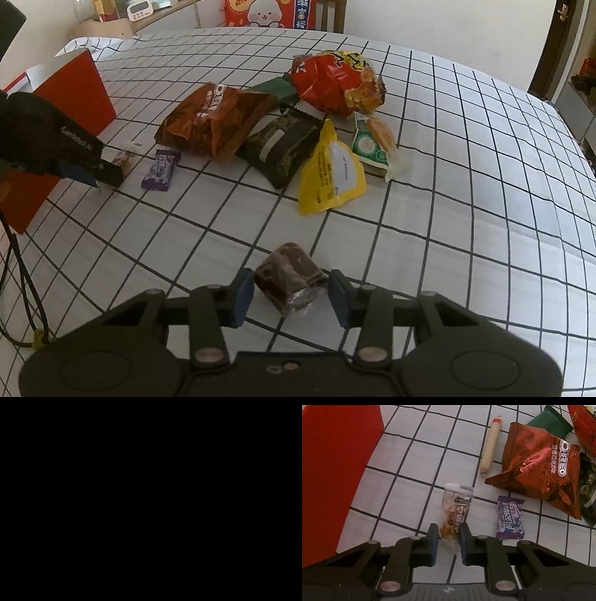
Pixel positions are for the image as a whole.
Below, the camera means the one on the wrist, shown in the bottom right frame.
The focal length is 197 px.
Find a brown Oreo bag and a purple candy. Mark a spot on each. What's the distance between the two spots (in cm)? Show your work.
Brown Oreo bag: pixel (539, 466), depth ≈ 16.2 cm
Purple candy: pixel (510, 517), depth ≈ 16.9 cm
Gap across the image ≈ 5.2 cm
Depth gap = 16.9 − 16.2 = 0.7 cm
Straight-line distance = √(gap across the image² + depth gap²) = √(5.2² + 0.7²) = 5.2 cm
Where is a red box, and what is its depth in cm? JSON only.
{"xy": [318, 464], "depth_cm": 11.1}
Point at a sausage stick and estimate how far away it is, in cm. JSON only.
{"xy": [489, 448], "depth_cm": 20.3}
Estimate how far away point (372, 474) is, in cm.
18.8
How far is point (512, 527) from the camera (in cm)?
16.7
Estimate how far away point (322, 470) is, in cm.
11.7
